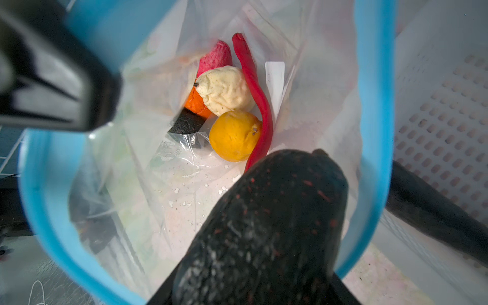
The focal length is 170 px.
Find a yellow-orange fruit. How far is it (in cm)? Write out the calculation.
Pixel: (234, 135)
Edges: (222, 158), (246, 112)
Size in pixels = sqrt((246 - 222)**2 + (158 - 112)**2) = 52 px
Physical size ~ 6.0 cm
Depth = focal length * physical size / size in pixels = 170 * 6.0 / 52 = 19.6 cm
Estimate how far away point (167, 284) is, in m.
0.065
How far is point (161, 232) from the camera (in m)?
0.314
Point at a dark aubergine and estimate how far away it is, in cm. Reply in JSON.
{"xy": [427, 208], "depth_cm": 15.6}
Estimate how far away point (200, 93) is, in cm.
22.2
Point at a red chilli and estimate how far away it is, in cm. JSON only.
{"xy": [257, 100], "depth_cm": 22.6}
